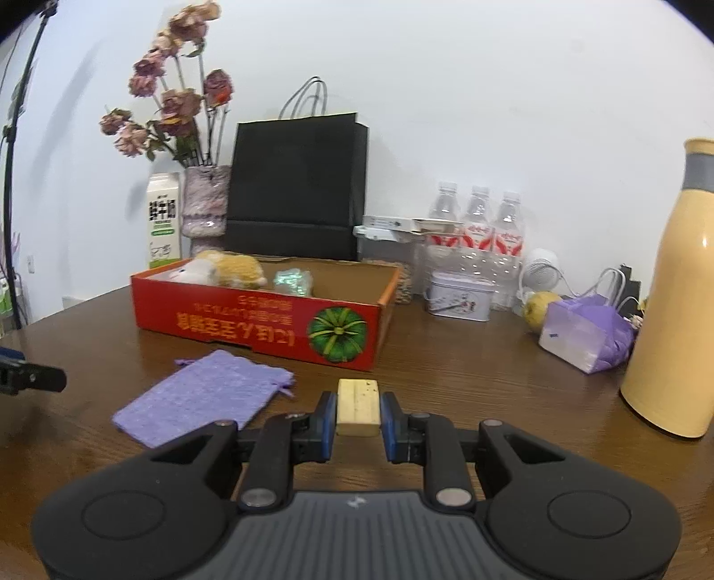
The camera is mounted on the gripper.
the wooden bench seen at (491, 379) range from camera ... 32.8 centimeters
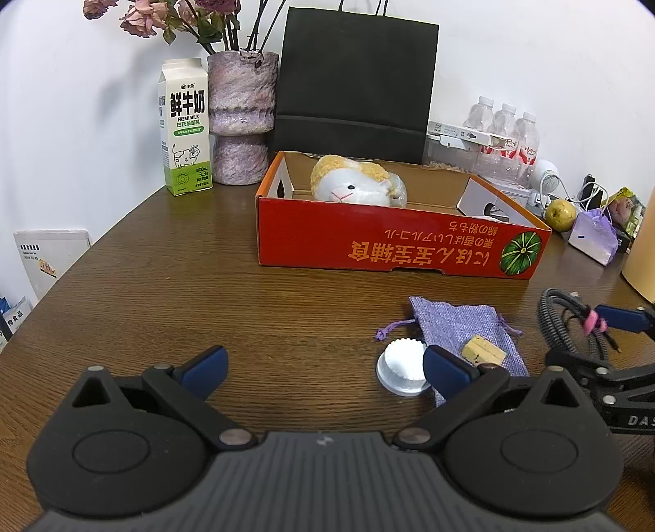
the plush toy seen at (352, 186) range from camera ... 27.3 centimeters
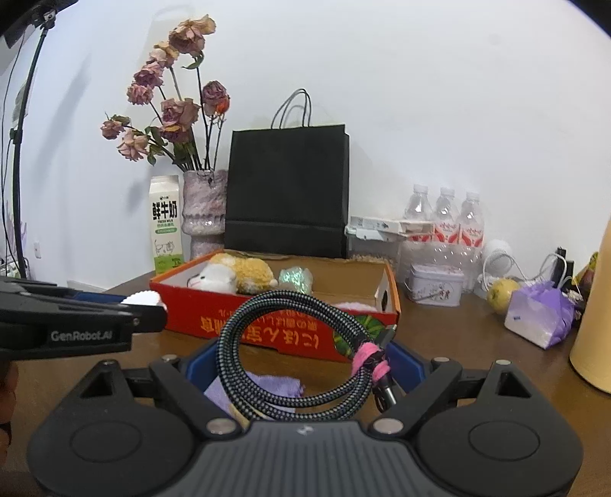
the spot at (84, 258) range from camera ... 89.8 centimeters
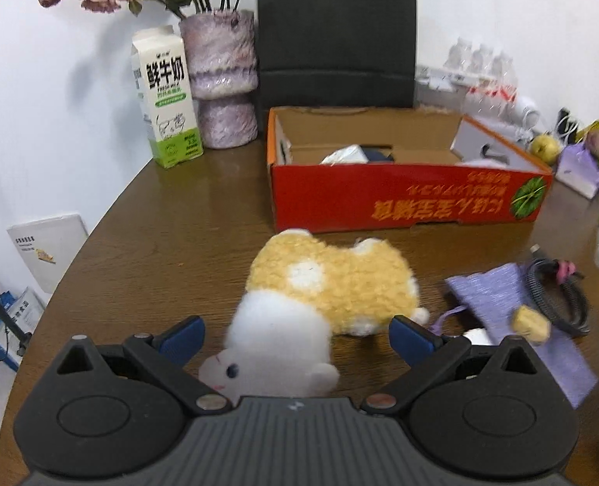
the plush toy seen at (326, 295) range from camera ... 14.7 centimeters
